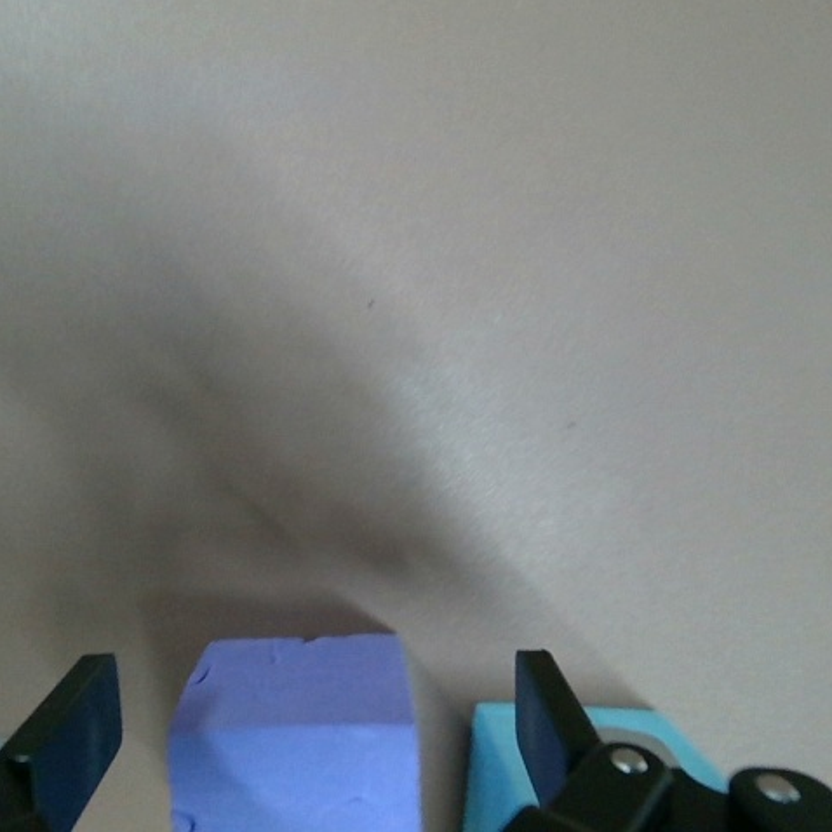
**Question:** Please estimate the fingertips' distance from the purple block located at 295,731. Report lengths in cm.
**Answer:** 1.7 cm

